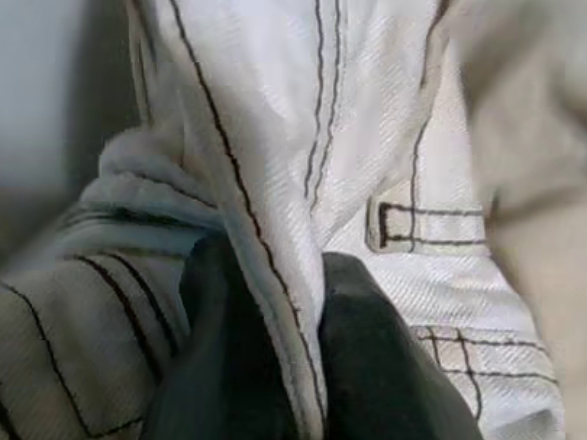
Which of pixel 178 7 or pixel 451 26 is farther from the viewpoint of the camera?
pixel 451 26

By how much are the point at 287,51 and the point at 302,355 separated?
0.043 meters

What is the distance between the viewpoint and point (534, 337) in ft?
0.379

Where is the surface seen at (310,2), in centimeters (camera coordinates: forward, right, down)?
(8.8, 0.2, -3.3)

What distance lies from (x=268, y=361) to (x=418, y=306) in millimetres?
60

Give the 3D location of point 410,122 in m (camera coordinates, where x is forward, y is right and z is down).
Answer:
(0.118, 0.023, -0.019)

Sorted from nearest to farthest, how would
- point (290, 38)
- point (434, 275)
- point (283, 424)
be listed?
point (283, 424) < point (290, 38) < point (434, 275)

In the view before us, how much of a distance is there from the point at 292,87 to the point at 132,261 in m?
0.038

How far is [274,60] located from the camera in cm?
8.0

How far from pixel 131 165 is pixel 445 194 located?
0.214 feet

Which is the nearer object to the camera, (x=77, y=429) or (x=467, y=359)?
(x=77, y=429)

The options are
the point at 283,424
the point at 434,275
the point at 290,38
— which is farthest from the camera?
the point at 434,275

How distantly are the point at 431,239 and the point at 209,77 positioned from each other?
6.6 cm

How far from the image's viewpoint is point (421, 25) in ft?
0.386

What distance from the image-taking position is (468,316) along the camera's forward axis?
11.5cm

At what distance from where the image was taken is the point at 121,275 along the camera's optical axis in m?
0.089

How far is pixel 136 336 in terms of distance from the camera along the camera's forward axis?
8.3 centimetres

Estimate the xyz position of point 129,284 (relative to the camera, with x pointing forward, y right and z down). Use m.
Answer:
(0.087, -0.025, 0.010)

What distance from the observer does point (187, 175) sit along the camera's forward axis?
10.5 centimetres

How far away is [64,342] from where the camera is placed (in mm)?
77

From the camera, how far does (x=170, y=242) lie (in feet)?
0.332

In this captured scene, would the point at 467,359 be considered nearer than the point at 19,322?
No

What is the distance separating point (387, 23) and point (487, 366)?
65 millimetres
